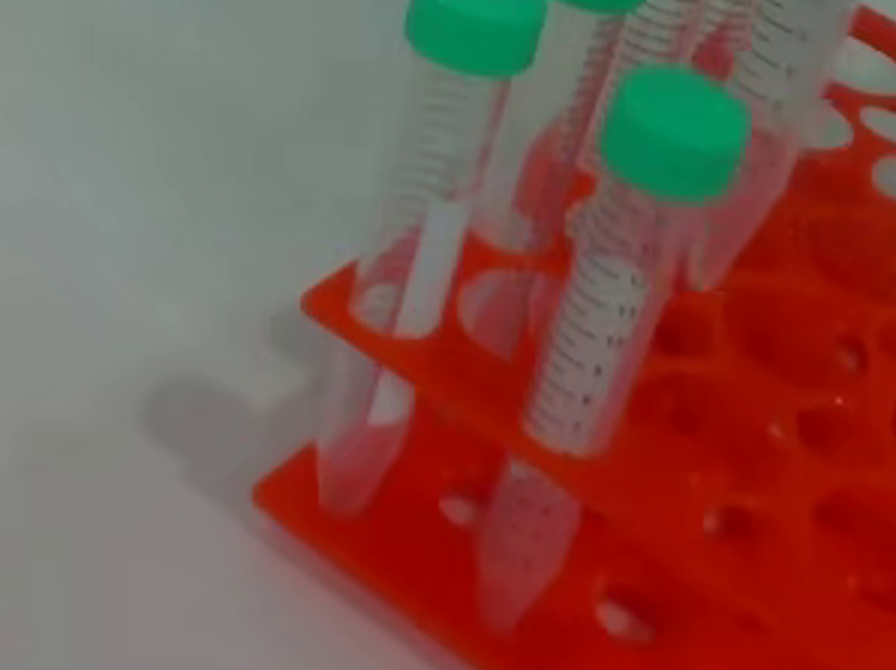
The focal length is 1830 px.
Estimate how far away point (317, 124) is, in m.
0.45
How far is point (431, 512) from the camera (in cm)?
33.7
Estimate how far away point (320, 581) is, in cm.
32.9
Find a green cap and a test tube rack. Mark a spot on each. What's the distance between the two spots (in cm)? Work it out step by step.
Green cap: at (678, 127), depth ≈ 26.2 cm
Test tube rack: at (831, 488), depth ≈ 31.2 cm
Difference across the image ≈ 6.8 cm
Depth difference = 31.2 − 26.2 = 5.0 cm
Total distance = √(difference across the image² + depth difference²) = √(6.8² + 5.0²) = 8.4 cm
